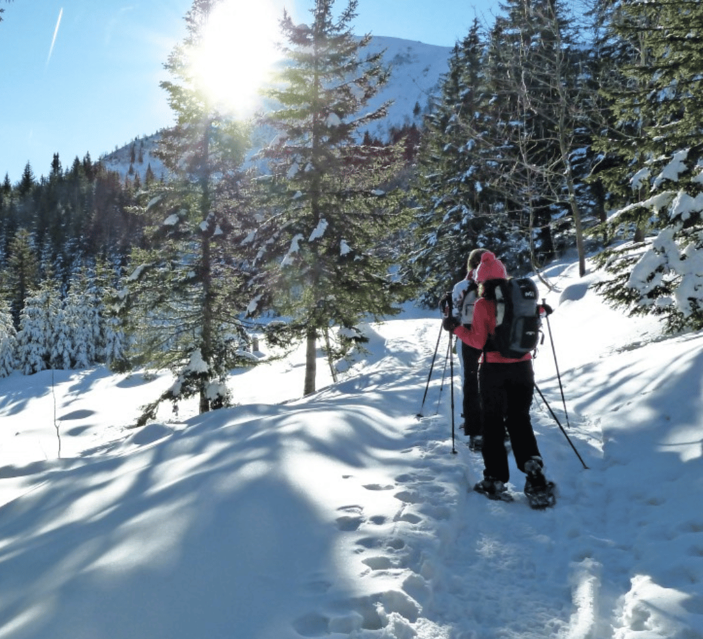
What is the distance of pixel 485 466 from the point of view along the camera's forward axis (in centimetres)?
479

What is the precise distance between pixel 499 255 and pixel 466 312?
22.3m

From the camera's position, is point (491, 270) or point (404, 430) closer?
point (491, 270)

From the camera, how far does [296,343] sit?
50.1 ft

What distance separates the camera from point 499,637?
270 centimetres

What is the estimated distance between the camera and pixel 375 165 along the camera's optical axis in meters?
15.0

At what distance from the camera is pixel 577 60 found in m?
30.1

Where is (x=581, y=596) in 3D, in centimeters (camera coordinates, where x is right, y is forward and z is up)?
(151, 304, -182)

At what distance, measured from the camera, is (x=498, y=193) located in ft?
86.6

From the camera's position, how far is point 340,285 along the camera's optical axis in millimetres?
14258

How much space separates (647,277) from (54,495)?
929 cm

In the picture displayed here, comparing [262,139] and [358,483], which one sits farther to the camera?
[262,139]

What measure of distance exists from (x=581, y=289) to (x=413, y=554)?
15.4 m

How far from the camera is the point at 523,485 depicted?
15.9 ft

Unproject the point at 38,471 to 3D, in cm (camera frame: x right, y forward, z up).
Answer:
(-615, 908, -298)

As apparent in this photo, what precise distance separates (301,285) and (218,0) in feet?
32.0

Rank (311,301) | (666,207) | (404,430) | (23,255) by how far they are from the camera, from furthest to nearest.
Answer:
(23,255) → (311,301) → (666,207) → (404,430)

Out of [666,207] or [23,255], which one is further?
[23,255]

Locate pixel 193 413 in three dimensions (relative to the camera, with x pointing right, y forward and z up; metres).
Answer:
(-7.12, 20.94, -4.26)

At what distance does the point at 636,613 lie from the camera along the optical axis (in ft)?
9.32

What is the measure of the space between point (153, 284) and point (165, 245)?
1303mm

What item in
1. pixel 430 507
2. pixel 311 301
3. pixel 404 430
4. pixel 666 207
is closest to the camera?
pixel 430 507

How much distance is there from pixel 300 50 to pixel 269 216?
5343 millimetres
